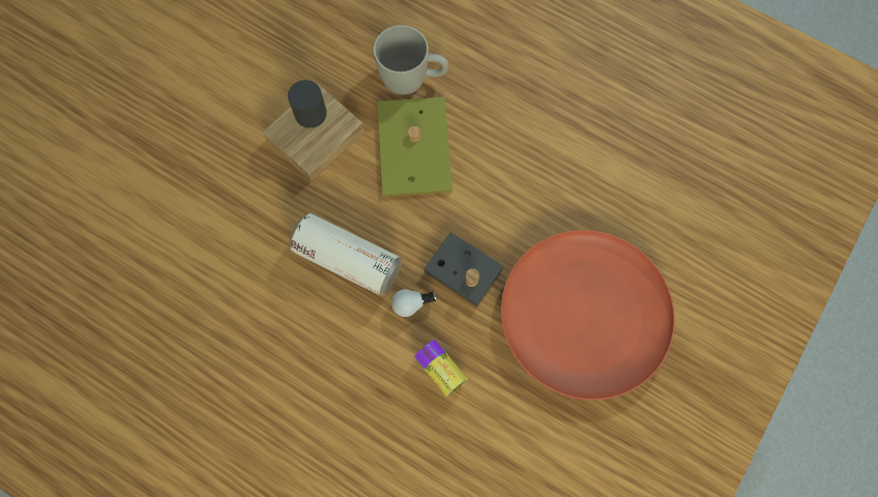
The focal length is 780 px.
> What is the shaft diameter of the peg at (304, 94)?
4.2 cm
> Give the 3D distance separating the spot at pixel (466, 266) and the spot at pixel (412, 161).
16.2 cm
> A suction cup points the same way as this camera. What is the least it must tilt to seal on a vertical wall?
73°
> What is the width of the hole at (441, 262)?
1.0 cm
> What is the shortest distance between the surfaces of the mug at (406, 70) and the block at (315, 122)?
6.3 cm
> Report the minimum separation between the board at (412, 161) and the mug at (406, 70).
1.0 cm
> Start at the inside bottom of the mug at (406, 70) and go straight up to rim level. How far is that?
6.5 cm
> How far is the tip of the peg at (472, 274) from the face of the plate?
2.6 cm
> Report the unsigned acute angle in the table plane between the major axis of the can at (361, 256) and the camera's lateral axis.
27°
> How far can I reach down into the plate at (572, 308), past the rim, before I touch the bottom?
2.1 cm
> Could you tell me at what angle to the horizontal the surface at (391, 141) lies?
0°
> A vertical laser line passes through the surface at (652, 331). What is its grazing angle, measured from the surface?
72°
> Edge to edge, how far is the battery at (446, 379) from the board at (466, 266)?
6.6 cm
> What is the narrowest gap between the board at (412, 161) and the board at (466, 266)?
6.0 cm
